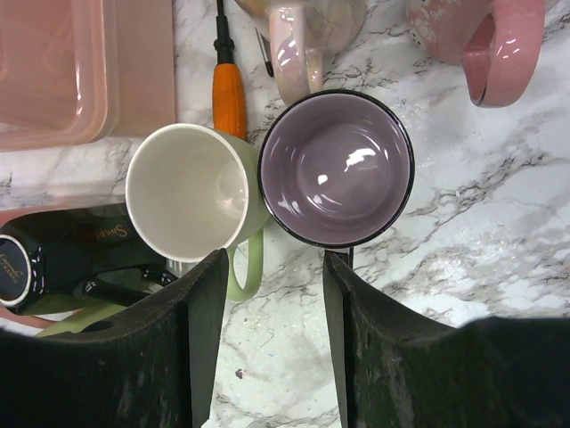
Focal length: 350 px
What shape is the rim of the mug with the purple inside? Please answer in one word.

Round

Quick one: depth of the purple-lined mug located at <337, 169>? (Unit: millimeters) Roughly is fine. Answer in a sentence.

Along the camera's viewing axis, the purple-lined mug located at <337, 169> is 275 millimeters out.

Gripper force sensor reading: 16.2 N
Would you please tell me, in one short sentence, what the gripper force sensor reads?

The gripper force sensor reads 16.2 N.

Note to self: check how much farther the spot at <215, 184> is from the camera than the pale green mug located at <187, 192>. (Unit: millimeters) Roughly is fine. Answer in a sentence.

From the viewpoint, the spot at <215, 184> is farther than the pale green mug located at <187, 192> by approximately 46 millimeters.

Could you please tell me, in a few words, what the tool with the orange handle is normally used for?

Turning screws

Find the distance between the glossy pink mug located at <298, 45> and the camera. (Unit: millimeters) Roughly is fine. Answer in a sentence.

The camera sees the glossy pink mug located at <298, 45> at a depth of 184 millimeters.

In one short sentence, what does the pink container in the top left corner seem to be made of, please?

It seems to be made of plastic.

I'd like the distance from the camera to the orange-handled screwdriver located at <229, 94>. (Unit: millimeters) Roughly is fine. Answer in a sentence.

The orange-handled screwdriver located at <229, 94> sits 273 millimeters from the camera.

